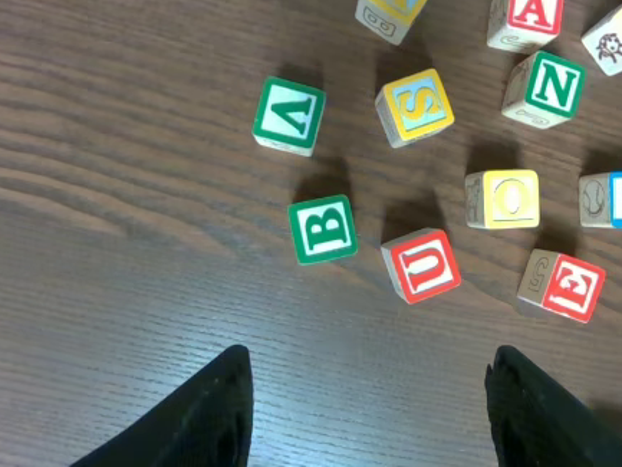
Relative to the end effector, the yellow block at [415, 94] falls on the right.
The fingertips would come level with the yellow block at [415, 94] after a forward move of 166 millimetres.
The gripper's vertical error to the yellow block at [415, 94], expressed in its own frame, is 21 millimetres up.
